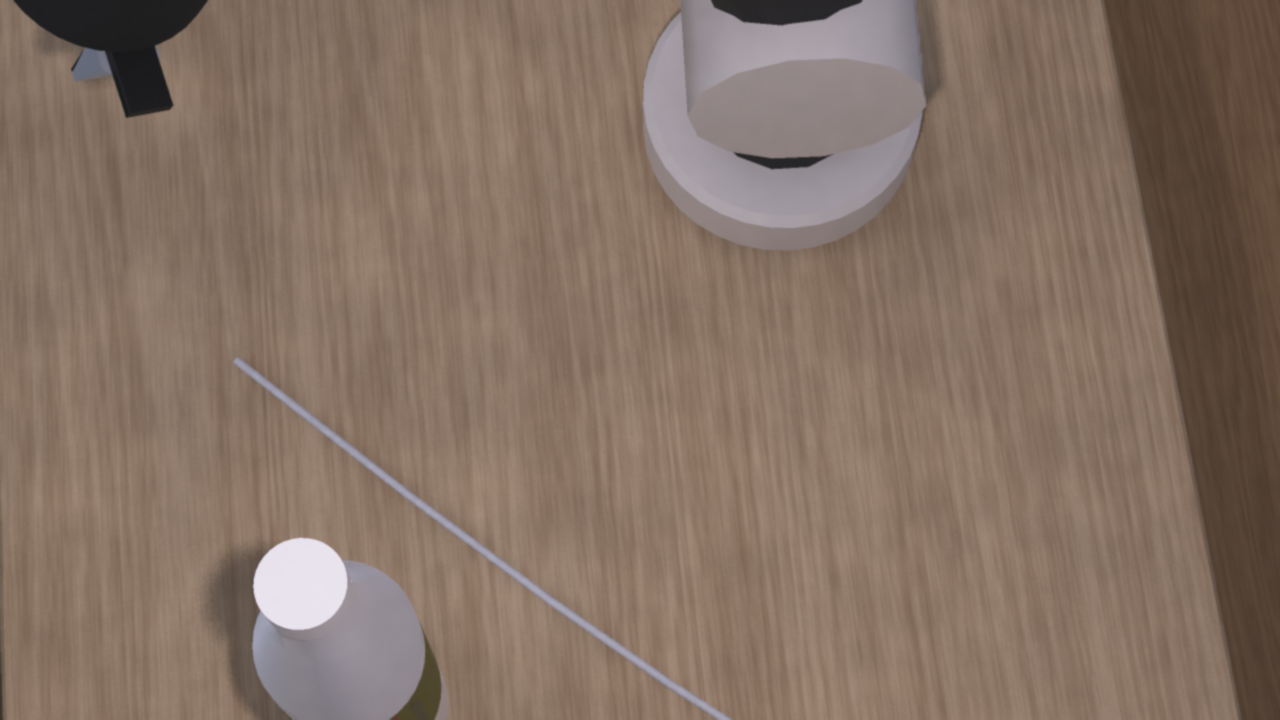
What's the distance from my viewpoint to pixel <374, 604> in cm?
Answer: 79.8
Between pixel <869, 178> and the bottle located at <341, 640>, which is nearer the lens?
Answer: bottle located at <341, 640>
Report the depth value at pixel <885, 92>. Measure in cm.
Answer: 89.1
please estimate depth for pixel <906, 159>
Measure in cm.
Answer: 100.3
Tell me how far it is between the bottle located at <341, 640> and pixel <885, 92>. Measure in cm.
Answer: 30.3
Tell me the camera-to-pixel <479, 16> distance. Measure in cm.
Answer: 105.9
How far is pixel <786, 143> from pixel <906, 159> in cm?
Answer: 8.9
